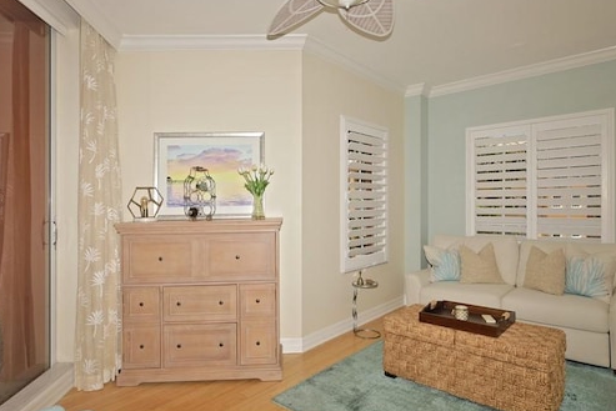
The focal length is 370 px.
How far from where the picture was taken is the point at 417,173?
495 cm

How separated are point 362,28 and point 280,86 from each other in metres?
1.16

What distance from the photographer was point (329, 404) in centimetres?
257

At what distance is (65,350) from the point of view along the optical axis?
3.05 m

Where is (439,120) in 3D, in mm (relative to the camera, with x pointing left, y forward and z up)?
(-1788, 5052, 1158)

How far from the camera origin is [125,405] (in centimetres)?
257

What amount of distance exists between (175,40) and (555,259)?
4.12m

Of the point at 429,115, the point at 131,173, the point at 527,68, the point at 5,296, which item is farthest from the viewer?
the point at 429,115

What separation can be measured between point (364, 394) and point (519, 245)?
2.56 metres

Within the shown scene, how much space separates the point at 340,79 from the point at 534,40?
1.88m

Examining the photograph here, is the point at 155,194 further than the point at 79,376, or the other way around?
the point at 155,194

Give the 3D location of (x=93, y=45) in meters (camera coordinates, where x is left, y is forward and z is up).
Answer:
(1.74, 2.99, 1.30)

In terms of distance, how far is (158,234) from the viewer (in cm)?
288

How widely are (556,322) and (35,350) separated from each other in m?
4.30

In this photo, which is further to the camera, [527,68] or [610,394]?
[527,68]

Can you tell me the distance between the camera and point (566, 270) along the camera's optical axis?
3545mm

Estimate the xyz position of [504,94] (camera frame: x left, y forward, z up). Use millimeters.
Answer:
(-2396, 4537, 1358)

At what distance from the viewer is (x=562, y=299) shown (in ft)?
10.8

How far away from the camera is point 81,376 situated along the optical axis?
2.82 m

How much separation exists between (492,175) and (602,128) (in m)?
1.15

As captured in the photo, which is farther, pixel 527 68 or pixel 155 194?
pixel 527 68

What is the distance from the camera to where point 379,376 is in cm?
296

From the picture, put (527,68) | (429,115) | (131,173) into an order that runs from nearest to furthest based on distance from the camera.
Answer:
(131,173), (527,68), (429,115)
